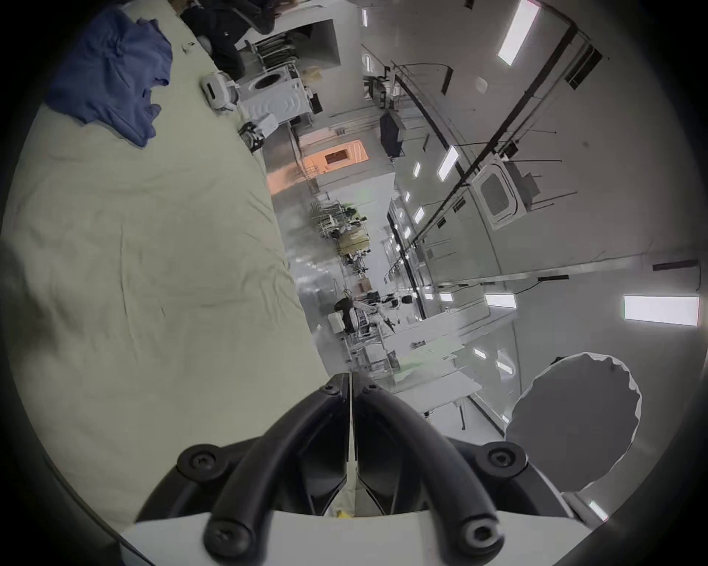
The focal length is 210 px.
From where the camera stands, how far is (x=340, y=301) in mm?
4133

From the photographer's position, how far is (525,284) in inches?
165.94

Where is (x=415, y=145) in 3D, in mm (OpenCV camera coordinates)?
(2135, -4801, 6046)

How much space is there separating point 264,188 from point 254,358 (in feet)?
2.662

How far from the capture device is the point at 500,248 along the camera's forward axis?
16.384ft

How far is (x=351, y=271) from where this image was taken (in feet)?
24.431

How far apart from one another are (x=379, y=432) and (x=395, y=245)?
790.0 centimetres

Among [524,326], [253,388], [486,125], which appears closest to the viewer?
[253,388]

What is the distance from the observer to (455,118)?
403.0cm

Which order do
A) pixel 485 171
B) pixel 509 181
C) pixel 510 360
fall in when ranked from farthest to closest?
1. pixel 510 360
2. pixel 485 171
3. pixel 509 181

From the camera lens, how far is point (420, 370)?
368.9 centimetres

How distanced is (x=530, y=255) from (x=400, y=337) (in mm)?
4051

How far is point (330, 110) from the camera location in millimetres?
5623

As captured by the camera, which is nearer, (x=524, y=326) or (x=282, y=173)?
(x=282, y=173)

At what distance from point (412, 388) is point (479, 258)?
503.6cm

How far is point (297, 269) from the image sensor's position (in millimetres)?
2811

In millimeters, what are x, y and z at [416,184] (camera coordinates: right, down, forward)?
(2366, -3748, 7177)

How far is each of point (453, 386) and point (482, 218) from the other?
4915mm

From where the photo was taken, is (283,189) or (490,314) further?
(490,314)

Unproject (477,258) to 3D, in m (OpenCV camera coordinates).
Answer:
(4.094, -0.819, 6.154)

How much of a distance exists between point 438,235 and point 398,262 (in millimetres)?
1994

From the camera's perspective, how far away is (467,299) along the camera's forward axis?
641.9 cm

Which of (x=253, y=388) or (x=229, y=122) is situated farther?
(x=229, y=122)
